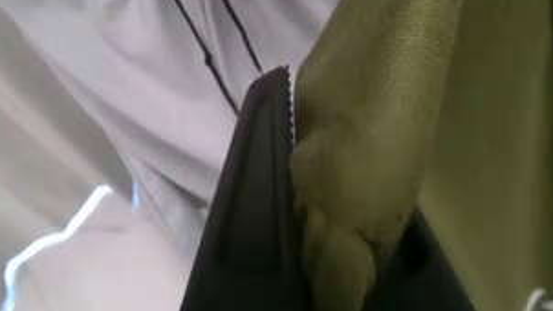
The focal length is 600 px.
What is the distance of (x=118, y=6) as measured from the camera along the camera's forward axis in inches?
21.74

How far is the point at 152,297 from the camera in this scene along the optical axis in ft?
4.502

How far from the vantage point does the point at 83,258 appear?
1.484 meters

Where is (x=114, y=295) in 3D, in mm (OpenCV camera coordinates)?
(-379, 327, 1404)

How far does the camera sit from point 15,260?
148.2 centimetres

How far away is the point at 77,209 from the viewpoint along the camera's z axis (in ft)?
4.968

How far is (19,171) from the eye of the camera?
1.309 m

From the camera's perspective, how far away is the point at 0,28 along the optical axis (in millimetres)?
1066

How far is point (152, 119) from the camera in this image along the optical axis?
678mm

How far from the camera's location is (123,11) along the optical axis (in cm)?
55.5
